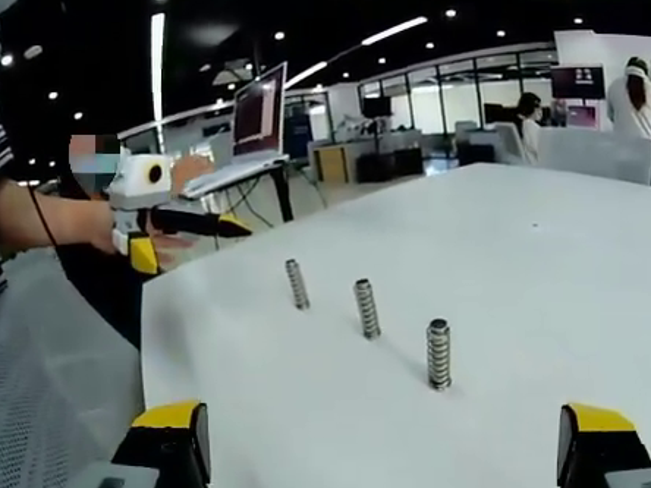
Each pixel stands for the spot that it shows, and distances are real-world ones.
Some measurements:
Any idea how far the spot at (270, 295) is from the spot at (223, 309)? -> around 6.7 centimeters
Does the spot at (270, 295) fall at a range of less than 30 centimeters from the camera? -> no
The spot at (474, 110) — depth? -> around 485.5 centimeters
What's the z-distance of the spot at (208, 38) from the camera? -> around 356.5 centimeters
How far back from the lens is the spot at (223, 309)? -> around 39.0 centimeters
Could you tell me how far apart the spot at (474, 110) and the spot at (618, 405) really are? -> around 593.9 centimeters
